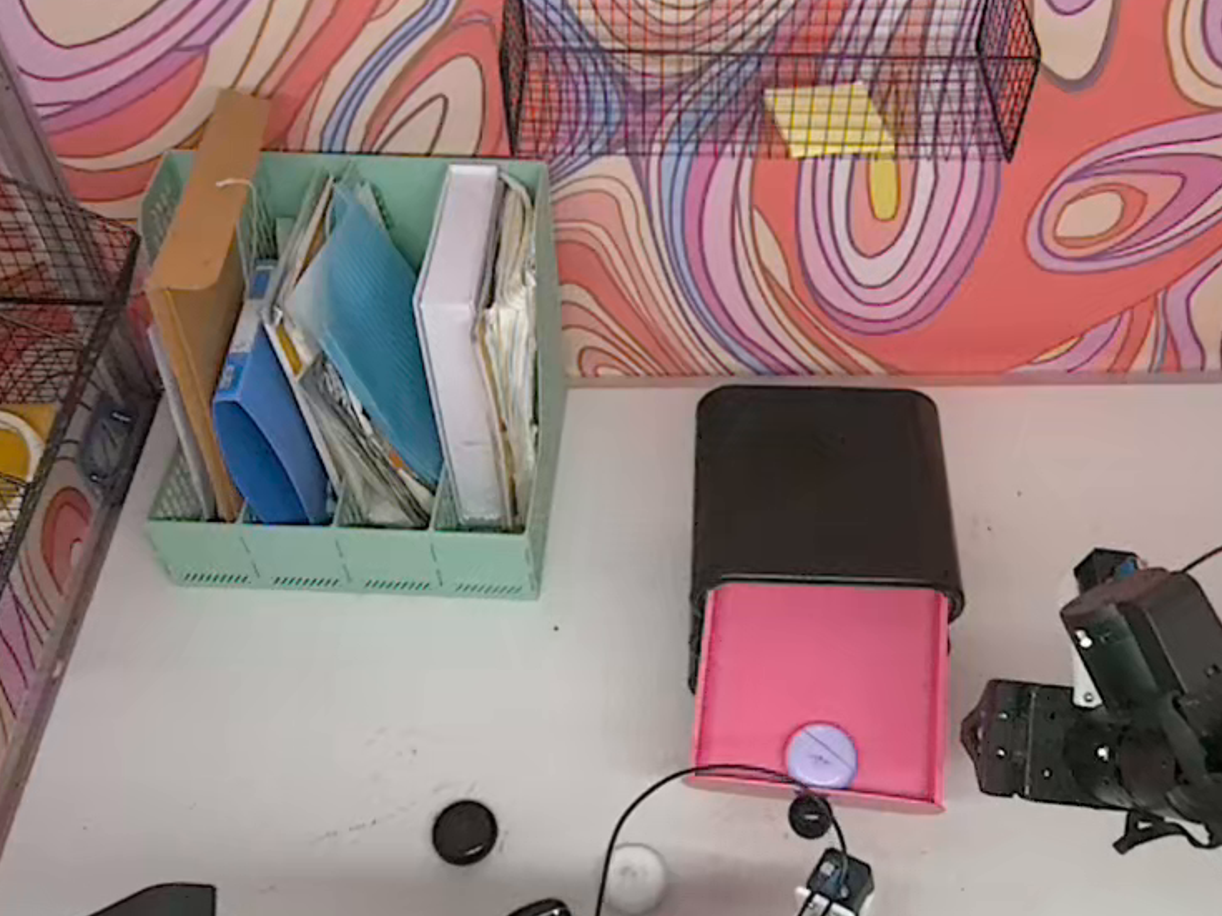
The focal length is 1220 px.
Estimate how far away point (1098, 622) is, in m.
0.595
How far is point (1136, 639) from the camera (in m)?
0.584
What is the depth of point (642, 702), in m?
1.000
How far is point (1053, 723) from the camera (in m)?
0.690
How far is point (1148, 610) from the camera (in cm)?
57.2
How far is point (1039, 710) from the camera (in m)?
0.688
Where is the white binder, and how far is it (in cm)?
(469, 467), 104.7 cm
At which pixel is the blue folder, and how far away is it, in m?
(273, 458), 0.951 m
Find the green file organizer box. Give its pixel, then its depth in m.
(394, 431), 0.999 m
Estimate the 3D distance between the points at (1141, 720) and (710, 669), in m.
0.329
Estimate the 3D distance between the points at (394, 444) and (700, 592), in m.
0.301
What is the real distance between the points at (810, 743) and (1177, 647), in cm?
32.4
